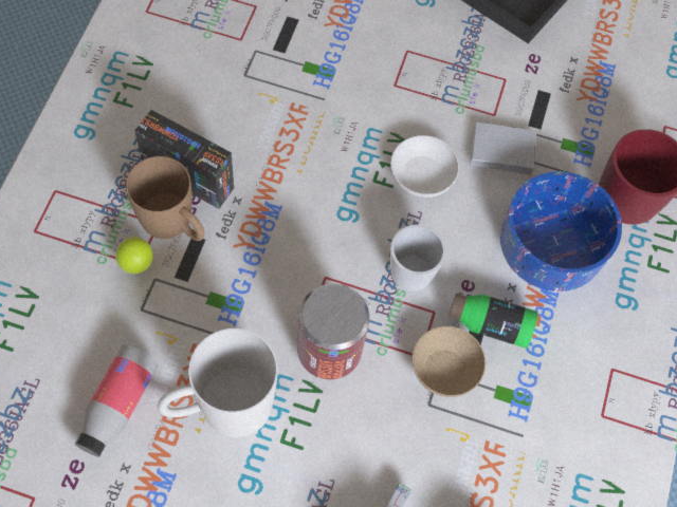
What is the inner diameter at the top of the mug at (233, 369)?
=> 86mm
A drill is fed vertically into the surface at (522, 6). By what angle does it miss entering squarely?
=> 0°
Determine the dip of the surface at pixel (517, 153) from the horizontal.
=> 0°
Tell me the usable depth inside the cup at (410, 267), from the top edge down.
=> 62mm
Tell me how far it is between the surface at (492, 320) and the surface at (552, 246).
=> 148mm
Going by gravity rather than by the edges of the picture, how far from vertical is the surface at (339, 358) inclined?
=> 0°
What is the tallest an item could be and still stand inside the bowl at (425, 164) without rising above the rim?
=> 21mm
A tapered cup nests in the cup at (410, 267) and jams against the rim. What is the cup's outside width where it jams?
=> 56mm
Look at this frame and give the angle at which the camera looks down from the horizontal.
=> 65°
